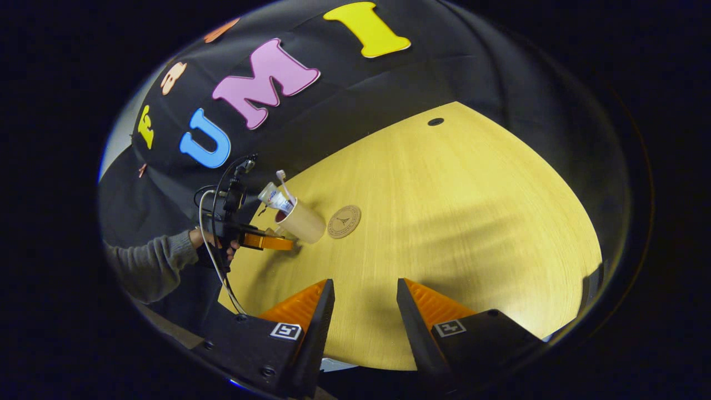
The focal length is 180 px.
Question: Is the coaster @ (344, 221) nearer to the point the photo was taken from than pixel (236, 296)? (yes/no)
Answer: Yes

Question: Estimate, in the real 3D scene, the distance from the coaster @ (344, 221) to pixel (401, 81). I need it in centimeters.
Answer: 54.2

Question: Estimate the camera's range to pixel (238, 153). I need it in centimeters.
Answer: 67.3

Question: At what distance from the camera does pixel (254, 191) appear? I need it in centimeters.
Answer: 92.3

Question: Where along the depth axis is pixel (410, 333), counting from the camera? I need it in centimeters.
Answer: 8.3

